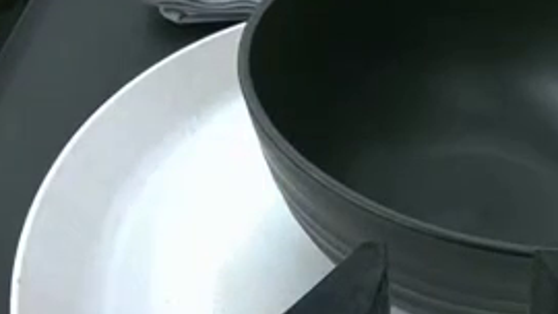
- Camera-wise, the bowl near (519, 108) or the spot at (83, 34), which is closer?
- The bowl near (519, 108)
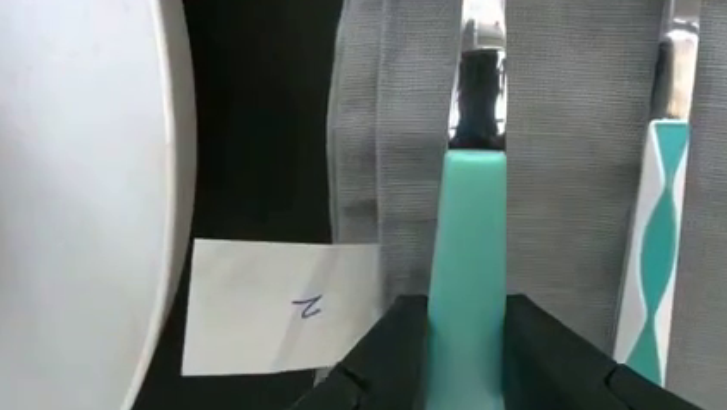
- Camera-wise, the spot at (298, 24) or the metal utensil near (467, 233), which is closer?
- The metal utensil near (467, 233)
